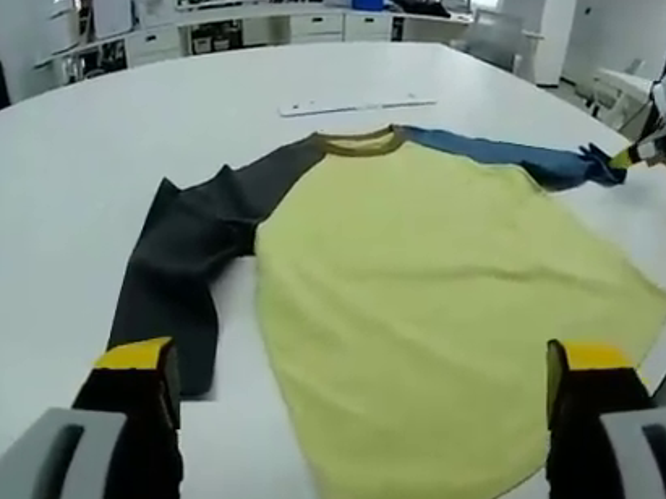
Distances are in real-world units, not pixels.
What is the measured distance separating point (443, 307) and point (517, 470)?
0.137 m

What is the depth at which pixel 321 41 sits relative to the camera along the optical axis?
6.966 ft

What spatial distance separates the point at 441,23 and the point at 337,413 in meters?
3.498

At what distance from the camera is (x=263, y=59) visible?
0.816 m

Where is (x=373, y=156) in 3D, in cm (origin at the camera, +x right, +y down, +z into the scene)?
(5.0, -11.6, 41.6)

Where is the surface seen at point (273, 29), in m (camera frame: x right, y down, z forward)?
(-0.555, -1.861, 2.479)

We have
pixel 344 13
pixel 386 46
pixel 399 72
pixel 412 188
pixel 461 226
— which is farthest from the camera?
pixel 344 13

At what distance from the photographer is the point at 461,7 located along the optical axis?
3446 mm

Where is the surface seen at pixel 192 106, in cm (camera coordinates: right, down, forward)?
(-26.7, -25.6, 55.7)

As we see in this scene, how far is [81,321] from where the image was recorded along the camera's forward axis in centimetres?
22.9

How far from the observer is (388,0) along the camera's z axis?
2.267 metres

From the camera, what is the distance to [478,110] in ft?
1.875

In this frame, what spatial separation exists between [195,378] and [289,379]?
0.210ft

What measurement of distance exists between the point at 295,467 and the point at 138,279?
0.634 feet

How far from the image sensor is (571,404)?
7.1cm

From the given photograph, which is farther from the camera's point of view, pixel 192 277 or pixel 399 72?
pixel 399 72

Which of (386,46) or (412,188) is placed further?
(386,46)

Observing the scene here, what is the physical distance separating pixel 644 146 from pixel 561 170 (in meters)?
0.151

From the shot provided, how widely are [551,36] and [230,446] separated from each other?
4.792 meters

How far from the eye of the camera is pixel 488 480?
155 mm

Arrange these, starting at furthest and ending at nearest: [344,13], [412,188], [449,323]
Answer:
[344,13]
[412,188]
[449,323]

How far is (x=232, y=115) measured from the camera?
1.706 ft

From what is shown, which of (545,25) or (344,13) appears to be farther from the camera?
(545,25)
